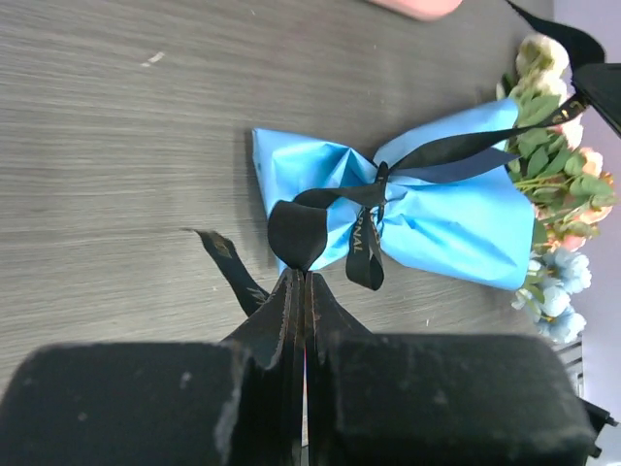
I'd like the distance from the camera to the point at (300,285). It's 130 mm away.
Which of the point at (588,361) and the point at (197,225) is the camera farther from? That's the point at (588,361).
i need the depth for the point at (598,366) Close to 685 mm.
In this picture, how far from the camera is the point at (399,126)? That's 464 mm.
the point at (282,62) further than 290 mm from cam Yes.
